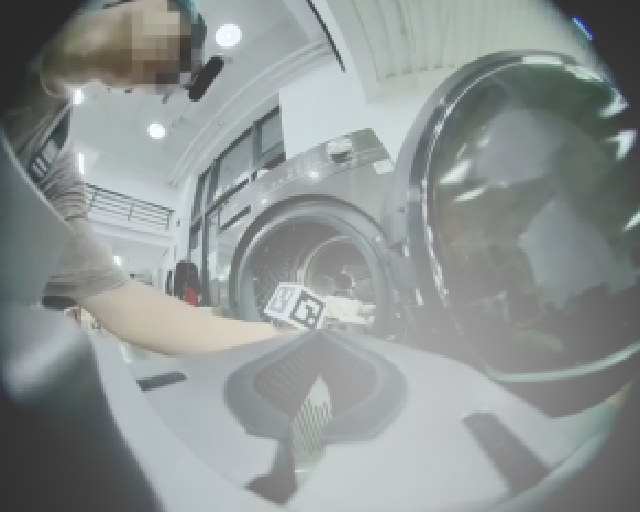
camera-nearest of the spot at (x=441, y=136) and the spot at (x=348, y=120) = the spot at (x=441, y=136)
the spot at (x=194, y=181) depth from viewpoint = 11.5ft
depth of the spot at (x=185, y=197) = 10.9ft
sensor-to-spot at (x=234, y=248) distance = 1.4ft
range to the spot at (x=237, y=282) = 1.4ft
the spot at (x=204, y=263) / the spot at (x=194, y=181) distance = 9.4ft
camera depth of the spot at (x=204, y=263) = 9.0ft
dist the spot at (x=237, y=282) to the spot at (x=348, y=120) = 6.2ft
